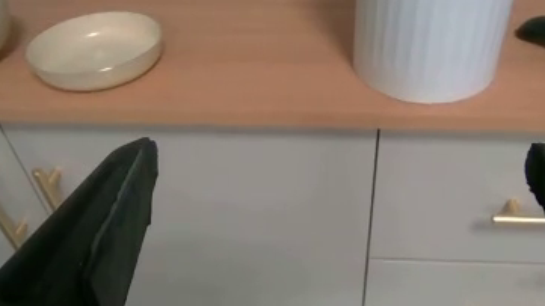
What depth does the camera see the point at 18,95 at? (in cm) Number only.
47

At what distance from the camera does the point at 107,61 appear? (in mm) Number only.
509

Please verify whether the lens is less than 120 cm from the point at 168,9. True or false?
True

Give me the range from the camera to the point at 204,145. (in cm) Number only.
48

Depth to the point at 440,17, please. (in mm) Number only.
373

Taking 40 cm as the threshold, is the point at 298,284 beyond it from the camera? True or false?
True

